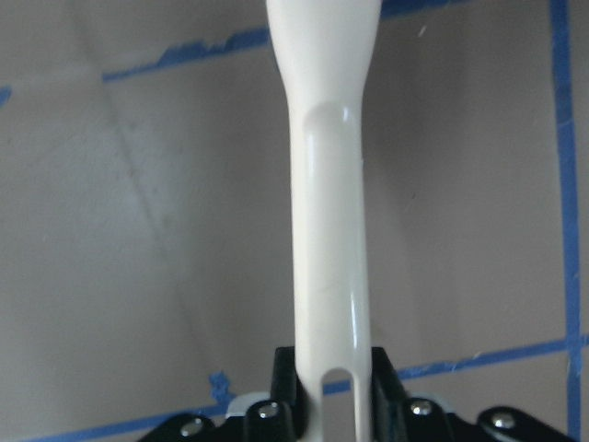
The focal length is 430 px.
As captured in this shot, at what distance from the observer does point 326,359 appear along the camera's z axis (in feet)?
0.44

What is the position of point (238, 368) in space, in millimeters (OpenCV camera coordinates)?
(-40, 100, 291)

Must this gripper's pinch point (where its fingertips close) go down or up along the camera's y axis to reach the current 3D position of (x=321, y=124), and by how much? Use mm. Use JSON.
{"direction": "up", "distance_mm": 89}

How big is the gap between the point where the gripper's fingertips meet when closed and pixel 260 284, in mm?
119

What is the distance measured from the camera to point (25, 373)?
29.0 centimetres

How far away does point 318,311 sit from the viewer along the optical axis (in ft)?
0.44

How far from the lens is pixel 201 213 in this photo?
0.26 meters

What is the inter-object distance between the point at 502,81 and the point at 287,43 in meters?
0.15

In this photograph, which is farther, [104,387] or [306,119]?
[104,387]

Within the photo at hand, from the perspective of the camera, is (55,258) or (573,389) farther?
(573,389)

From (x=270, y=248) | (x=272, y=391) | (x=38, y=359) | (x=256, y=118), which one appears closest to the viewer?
(x=272, y=391)

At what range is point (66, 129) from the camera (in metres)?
0.24

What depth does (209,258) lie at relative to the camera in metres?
0.27

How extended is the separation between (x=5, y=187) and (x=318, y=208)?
8.43 inches

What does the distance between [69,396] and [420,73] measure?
310 mm

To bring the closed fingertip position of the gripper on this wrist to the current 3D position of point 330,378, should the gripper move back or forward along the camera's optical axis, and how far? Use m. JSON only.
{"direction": "back", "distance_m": 0.020}

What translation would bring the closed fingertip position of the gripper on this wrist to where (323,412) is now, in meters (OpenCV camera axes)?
(-0.004, 0.002, -0.027)

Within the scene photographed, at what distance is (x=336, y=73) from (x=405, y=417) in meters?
0.10

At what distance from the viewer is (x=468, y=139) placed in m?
0.25

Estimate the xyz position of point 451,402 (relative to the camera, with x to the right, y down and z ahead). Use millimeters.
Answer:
(109, 128, 302)

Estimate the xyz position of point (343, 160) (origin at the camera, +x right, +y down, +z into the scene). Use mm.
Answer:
(15, -20, 138)

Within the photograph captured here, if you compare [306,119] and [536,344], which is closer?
[306,119]

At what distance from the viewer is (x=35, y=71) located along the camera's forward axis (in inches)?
9.17

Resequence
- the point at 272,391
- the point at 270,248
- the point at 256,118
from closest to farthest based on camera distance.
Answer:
the point at 272,391 → the point at 256,118 → the point at 270,248

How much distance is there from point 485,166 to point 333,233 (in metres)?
0.16

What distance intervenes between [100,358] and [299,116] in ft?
0.77

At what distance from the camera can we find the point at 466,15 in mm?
228
